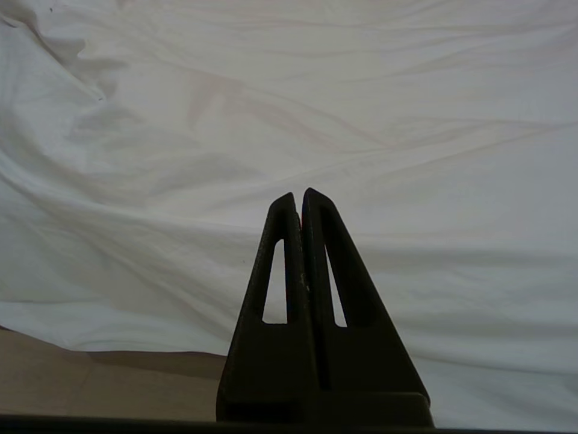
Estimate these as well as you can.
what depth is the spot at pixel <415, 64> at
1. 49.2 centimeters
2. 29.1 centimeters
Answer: 1.
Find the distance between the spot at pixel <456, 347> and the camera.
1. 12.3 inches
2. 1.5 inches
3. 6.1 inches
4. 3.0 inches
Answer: 1.
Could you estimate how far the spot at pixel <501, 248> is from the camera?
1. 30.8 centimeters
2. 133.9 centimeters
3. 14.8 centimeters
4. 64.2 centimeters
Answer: 1.
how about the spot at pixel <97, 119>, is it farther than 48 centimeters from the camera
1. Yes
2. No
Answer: 2.
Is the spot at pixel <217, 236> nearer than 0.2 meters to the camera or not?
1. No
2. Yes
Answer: 1.
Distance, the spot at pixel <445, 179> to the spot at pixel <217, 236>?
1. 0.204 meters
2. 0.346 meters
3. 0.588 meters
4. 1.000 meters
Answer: 1.
